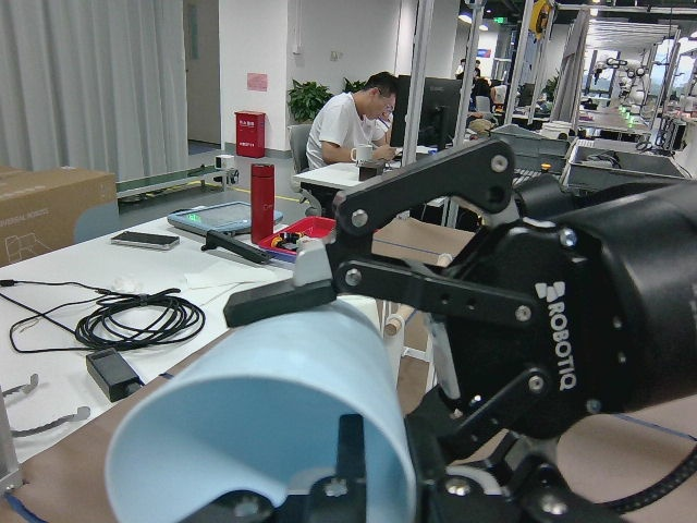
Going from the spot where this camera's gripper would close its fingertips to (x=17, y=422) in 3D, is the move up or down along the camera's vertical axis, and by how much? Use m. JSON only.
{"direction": "down", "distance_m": 0.160}

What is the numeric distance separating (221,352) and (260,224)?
125.7 cm

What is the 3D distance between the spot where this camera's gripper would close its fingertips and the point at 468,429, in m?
0.031

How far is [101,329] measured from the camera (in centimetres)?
92.1

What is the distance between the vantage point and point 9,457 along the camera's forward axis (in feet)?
1.572

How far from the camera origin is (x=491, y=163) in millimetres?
163

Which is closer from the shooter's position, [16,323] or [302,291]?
[302,291]

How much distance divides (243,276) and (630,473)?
0.869 meters

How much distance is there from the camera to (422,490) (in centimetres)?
12.1

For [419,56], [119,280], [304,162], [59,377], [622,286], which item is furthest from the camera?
[304,162]

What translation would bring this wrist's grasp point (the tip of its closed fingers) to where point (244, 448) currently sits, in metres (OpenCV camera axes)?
(-0.050, 0.008, 0.018)

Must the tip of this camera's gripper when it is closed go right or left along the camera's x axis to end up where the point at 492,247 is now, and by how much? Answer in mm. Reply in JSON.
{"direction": "right", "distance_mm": 35}

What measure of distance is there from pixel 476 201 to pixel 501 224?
14 millimetres

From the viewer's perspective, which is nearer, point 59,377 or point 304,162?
point 59,377

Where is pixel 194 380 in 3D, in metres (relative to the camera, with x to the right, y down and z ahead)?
(-0.040, 0.030, 0.128)

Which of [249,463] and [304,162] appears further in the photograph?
[304,162]

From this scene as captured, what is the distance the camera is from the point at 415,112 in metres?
1.321

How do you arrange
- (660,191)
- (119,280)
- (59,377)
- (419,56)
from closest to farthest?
1. (660,191)
2. (59,377)
3. (119,280)
4. (419,56)

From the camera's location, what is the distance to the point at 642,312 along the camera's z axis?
153 millimetres

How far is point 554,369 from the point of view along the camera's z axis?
17.4 centimetres

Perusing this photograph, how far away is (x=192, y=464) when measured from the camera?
0.166 m

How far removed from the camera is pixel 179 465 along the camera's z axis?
163mm

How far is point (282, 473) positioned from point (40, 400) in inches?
27.89

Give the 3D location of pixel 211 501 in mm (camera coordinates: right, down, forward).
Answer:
(-30, 51, 107)

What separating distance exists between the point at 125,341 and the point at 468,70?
4.909ft

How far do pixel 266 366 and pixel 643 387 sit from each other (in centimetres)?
11.9

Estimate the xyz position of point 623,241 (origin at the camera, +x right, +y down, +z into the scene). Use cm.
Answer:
(8.6, -0.7, 16.0)
